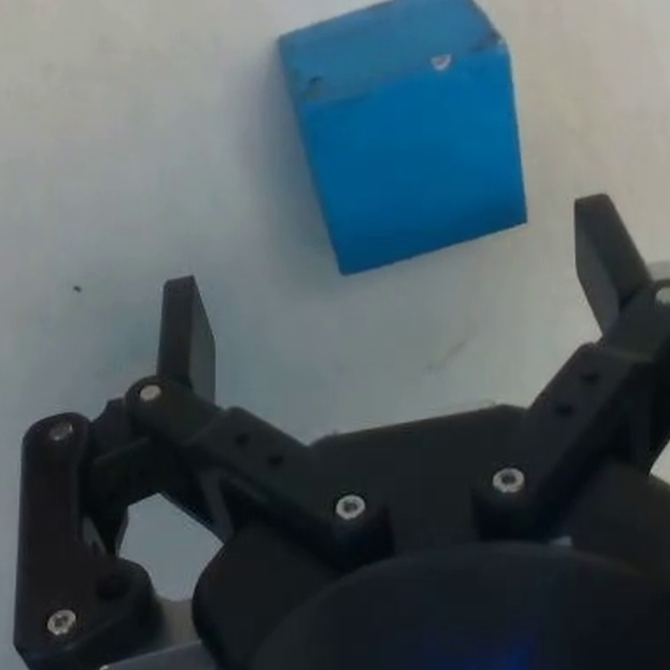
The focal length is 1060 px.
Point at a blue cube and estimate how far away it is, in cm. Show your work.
Location: (400, 83)
Edges: (307, 155), (513, 95)
Apparent size = √((513 − 307)² + (155 − 95)²) = 215 px
Actual size ≈ 5.0 cm
Depth = focal length × actual size / apparent size = 1060 × 5.0 / 215 = 24.7 cm
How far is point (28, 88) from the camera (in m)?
0.290
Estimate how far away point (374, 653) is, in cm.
11.4
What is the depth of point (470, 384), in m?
0.370
